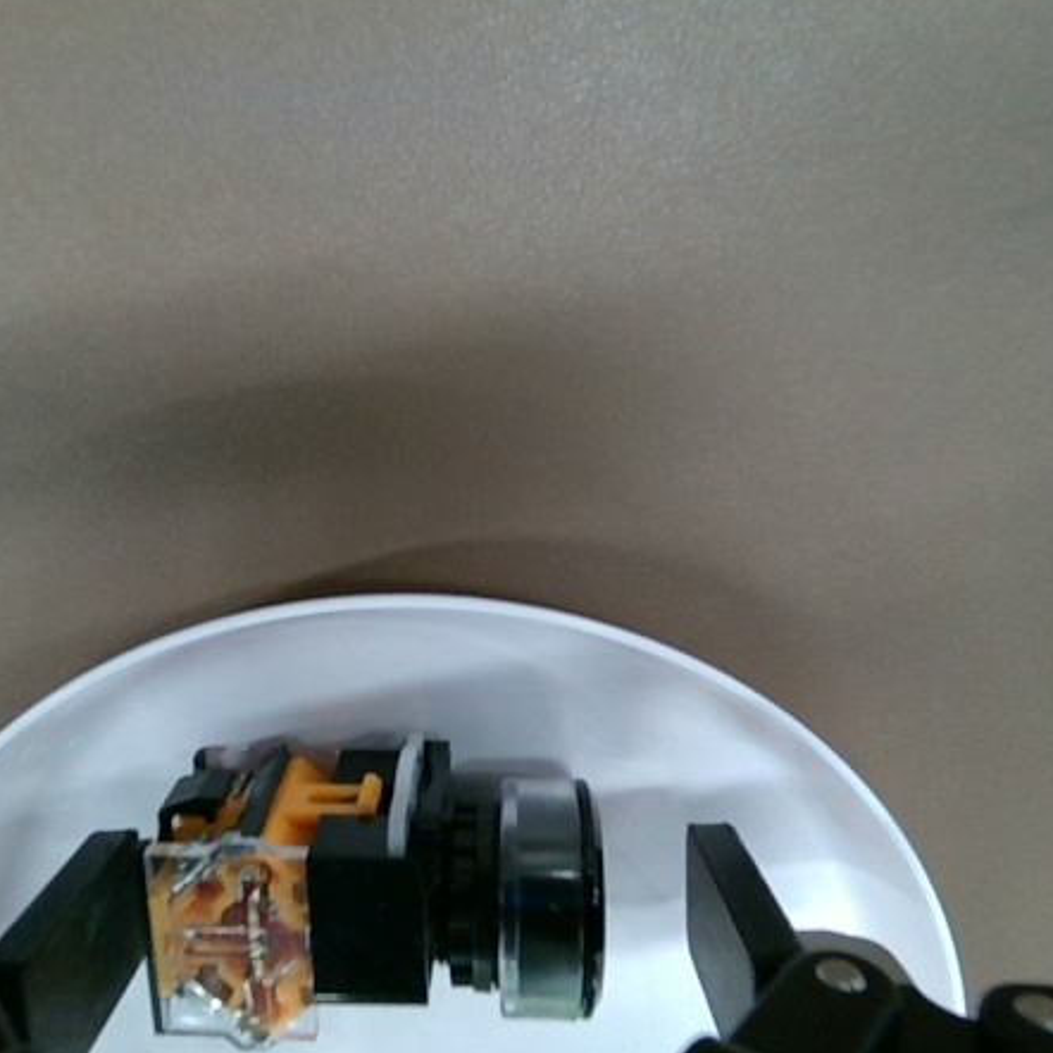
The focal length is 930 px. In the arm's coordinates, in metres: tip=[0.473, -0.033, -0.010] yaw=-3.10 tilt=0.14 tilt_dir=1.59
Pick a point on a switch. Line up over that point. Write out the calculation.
Switch: pixel (387, 885)
Where the gripper would land: (413, 841)
Offset right in the image ≈ -0.002 m
Offset up in the image ≈ 0.014 m (as if seen from straight overhead; perspective puts the point's pixel below the landing spot)
Image right, in the arm's axes = (cos(yaw), sin(yaw)) = (cos(-3.10), sin(-3.10)) = (-0.999, -0.042)
Image up, in the arm's axes = (-sin(yaw), cos(yaw)) = (0.042, -0.999)
Move = offset right · image right + offset up · image up = -0.002 · (-0.999, -0.042) + 0.014 · (0.042, -0.999) = (0.003, -0.014) m
Goal = tip + move = (0.473, -0.033) + (0.003, -0.014) = (0.476, -0.047) m
Length of the move = √(0.003² + (-0.014)²) = 0.014 m
Lined up before moving (within 0.02 m)? 0.014 < 0.02, so yes
